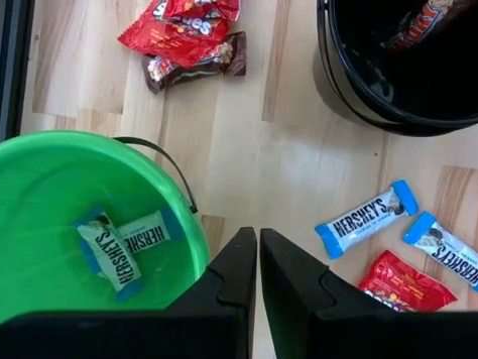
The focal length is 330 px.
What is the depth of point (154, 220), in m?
0.302
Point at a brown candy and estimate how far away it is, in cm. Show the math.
Location: (224, 60)
Edge pixels: (146, 77), (245, 52)
Span in pixels = √((245 - 146)² + (77 - 52)²) = 102 px
Real span ≈ 9.3 cm
Depth = focal length × real span / span in pixels = 330 × 9.3 / 102 = 30.1 cm
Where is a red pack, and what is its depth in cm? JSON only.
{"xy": [394, 283], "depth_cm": 30.4}
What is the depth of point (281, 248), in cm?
8.7
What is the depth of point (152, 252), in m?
0.308
